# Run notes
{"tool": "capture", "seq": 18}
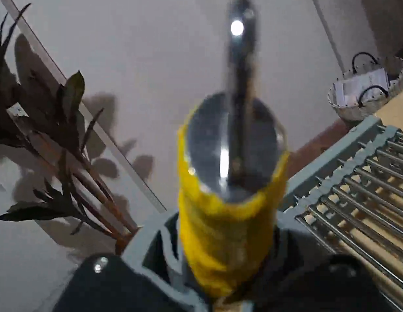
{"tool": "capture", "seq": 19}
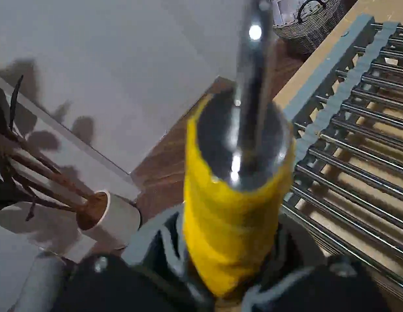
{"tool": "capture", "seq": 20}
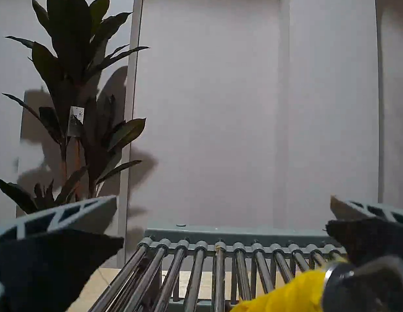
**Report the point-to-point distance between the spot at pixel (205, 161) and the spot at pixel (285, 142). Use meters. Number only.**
0.44

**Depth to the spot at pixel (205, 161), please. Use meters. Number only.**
1.73

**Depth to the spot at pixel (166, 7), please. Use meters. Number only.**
1.68

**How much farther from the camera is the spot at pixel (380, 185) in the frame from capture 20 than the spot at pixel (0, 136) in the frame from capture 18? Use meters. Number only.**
0.50

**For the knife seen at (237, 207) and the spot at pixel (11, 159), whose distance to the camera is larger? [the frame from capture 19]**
spot at pixel (11, 159)

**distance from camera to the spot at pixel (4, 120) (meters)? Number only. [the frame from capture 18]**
1.17

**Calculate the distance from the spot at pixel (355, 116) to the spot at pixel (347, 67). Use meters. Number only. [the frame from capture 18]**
0.79

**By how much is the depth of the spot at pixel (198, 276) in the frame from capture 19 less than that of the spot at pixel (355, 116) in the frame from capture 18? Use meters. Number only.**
1.24

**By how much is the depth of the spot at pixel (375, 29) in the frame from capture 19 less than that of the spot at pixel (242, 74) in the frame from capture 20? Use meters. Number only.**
1.43

